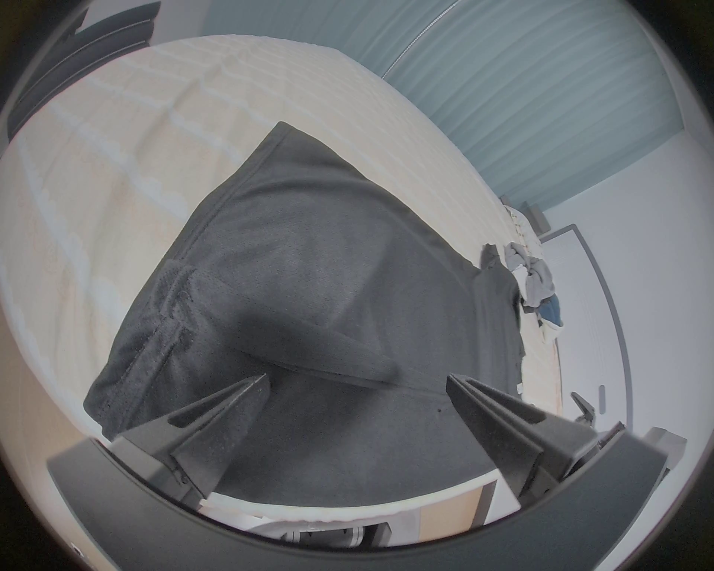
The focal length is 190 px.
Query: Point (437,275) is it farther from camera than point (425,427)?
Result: Yes.
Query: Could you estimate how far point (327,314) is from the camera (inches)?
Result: 5.2
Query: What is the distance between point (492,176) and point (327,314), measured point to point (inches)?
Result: 71.9
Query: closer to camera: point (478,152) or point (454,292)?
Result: point (454,292)
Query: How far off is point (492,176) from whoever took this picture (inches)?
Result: 48.5
